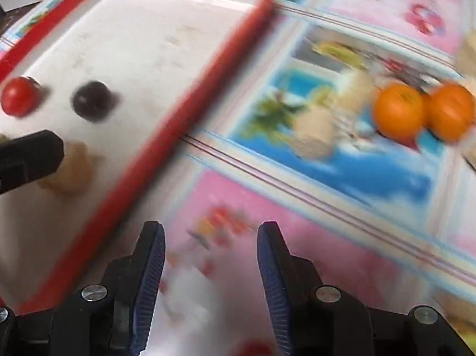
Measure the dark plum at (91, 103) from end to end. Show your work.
Real span ≈ 2.8 cm
Endpoints: (81, 117), (106, 85)
Span in pixels = √((106 − 81)² + (117 − 85)²) = 41 px
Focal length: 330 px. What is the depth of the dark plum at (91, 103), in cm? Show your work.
Distance = focal length × real span / span in pixels = 330 × 2.8 / 41 = 22.5 cm
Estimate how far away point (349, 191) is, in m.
0.167
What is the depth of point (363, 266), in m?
0.144
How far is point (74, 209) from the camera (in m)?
0.190
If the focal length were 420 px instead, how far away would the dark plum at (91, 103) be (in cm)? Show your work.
Distance = focal length × real span / span in pixels = 420 × 2.8 / 41 = 28.7 cm
